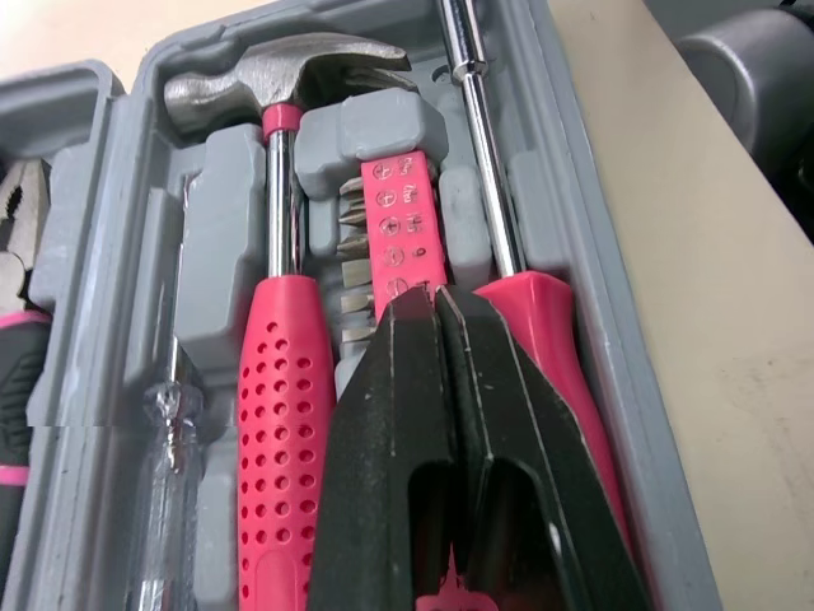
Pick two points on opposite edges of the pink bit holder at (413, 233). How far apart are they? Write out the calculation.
True size ~ 1.6 cm
Edge pixels: (368, 238), (439, 231)
Size in the image = sqrt((439 - 368)**2 + (238 - 231)**2) = 71 px
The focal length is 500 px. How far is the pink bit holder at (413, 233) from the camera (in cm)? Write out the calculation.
Depth = focal length * true size / size in the image = 500 * 1.6 / 71 = 11.3 cm
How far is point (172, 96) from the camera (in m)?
0.15
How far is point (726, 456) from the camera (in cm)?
9.1
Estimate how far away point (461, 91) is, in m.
0.13
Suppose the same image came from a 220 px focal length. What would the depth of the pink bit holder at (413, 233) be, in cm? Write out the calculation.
Depth = focal length * true size / size in the image = 220 * 1.6 / 71 = 5.0 cm
